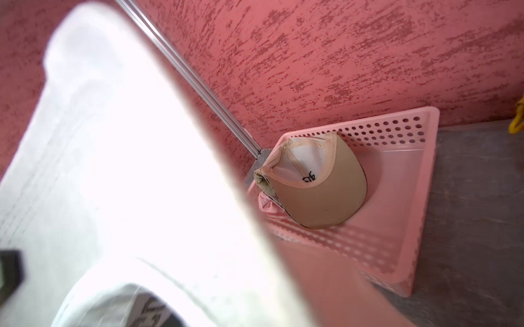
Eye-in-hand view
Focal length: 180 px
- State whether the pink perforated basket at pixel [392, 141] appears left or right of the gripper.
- From what I can see, right.
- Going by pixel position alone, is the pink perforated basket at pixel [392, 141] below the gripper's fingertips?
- No.
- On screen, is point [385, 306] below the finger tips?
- Yes.
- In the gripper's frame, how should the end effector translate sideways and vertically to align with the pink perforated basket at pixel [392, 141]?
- You'd move 25.4 centimeters right and 4.0 centimeters down.
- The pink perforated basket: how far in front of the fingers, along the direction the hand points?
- Around 27.1 centimeters forward.
